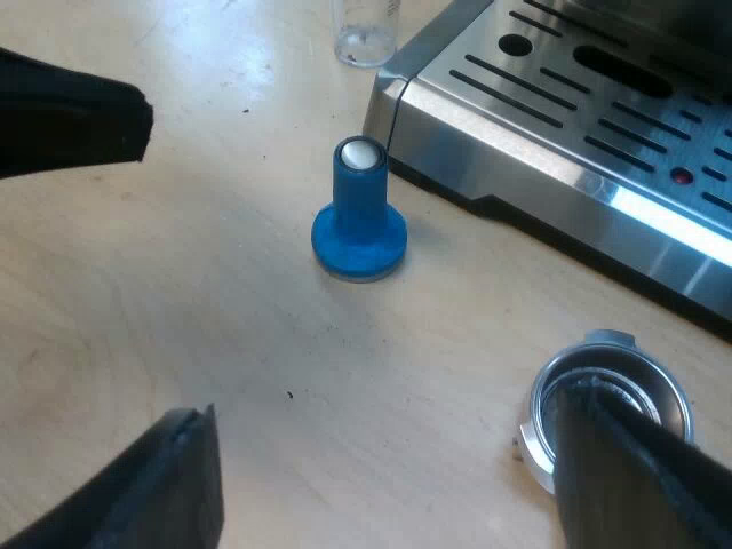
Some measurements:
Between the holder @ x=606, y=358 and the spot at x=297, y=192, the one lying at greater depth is the spot at x=297, y=192.
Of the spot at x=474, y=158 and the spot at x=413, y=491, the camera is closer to the spot at x=413, y=491.
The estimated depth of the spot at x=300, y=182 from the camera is 40.0 cm.
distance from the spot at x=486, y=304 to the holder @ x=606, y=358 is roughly 9.5 cm
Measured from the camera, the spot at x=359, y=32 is 43.5 cm away.
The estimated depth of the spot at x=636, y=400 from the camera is 27.7 cm.
